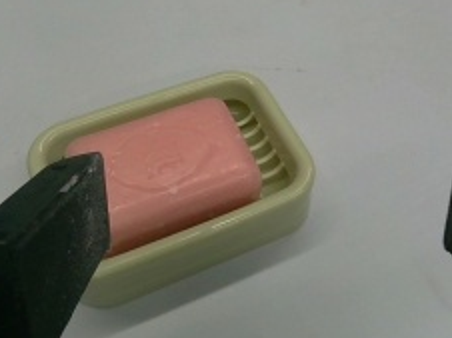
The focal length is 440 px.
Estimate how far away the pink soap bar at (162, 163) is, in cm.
19.8
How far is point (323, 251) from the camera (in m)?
0.21
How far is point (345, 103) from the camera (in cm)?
26.2
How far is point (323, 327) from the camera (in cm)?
18.9
